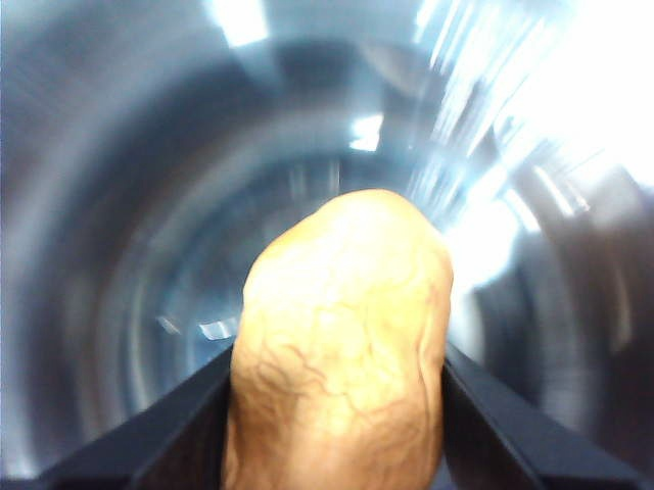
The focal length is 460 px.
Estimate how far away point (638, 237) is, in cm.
13.6
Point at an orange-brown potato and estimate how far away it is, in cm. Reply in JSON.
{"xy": [337, 407], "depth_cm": 8.2}
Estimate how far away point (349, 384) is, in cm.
8.4
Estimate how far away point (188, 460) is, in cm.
8.3
